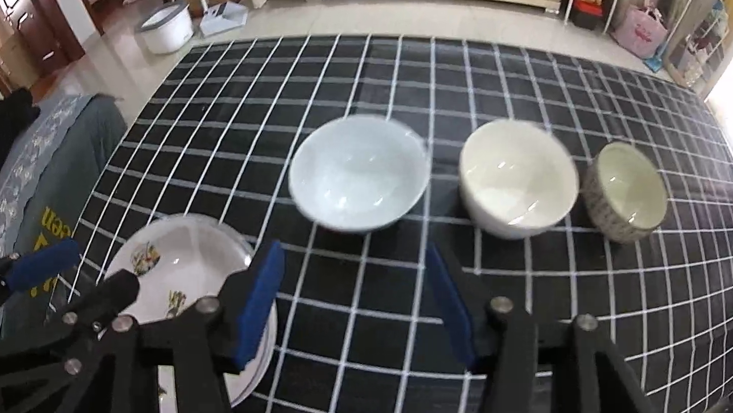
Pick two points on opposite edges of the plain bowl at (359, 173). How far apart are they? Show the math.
True size ≈ 11.7 cm
Edges: (289, 191), (427, 156)
Apparent size = √((427 - 289)² + (191 - 156)²) = 142 px
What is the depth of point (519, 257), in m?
0.24
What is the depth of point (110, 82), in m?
1.38
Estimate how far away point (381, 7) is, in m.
1.39
